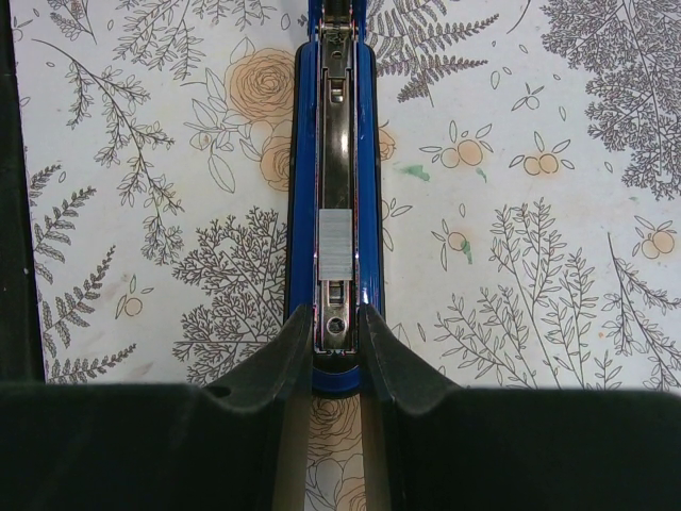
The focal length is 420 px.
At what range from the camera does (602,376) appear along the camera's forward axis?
17.2cm

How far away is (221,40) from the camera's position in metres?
0.199

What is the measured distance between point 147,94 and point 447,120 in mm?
140

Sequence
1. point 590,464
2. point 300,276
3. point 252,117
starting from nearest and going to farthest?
point 590,464 → point 300,276 → point 252,117

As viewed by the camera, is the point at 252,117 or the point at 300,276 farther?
the point at 252,117

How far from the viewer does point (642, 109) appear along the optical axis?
19.8 cm

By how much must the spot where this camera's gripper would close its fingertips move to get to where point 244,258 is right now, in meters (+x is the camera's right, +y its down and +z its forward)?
(-0.040, -0.020, 0.028)

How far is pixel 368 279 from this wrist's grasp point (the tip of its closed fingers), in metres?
0.019

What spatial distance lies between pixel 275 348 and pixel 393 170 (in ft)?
0.374

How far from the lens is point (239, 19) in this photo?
20.2 cm

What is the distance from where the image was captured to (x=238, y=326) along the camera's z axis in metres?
0.172

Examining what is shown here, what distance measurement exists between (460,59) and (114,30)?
0.167 m

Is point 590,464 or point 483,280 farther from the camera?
point 483,280

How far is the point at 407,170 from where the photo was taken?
18.8cm

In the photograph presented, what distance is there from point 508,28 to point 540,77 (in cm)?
3.0

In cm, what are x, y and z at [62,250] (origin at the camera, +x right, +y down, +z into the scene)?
(-11.8, -0.4, 17.6)

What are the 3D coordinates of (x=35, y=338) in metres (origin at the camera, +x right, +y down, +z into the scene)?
(-0.125, 0.032, 0.170)

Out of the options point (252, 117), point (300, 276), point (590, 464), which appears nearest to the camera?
point (590, 464)

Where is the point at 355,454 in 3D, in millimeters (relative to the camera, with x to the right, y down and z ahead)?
(6, 76, 163)

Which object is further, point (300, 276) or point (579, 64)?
point (579, 64)

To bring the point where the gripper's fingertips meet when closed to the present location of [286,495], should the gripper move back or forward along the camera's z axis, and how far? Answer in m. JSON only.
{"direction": "back", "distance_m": 0.078}

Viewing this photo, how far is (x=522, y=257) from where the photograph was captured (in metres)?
0.181

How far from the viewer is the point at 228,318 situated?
172 mm

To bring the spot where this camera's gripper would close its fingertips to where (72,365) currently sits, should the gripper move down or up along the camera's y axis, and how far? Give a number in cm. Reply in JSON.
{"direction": "down", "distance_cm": 2.3}

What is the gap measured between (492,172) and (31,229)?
204mm

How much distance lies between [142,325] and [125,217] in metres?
0.047

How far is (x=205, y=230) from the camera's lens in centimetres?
18.0
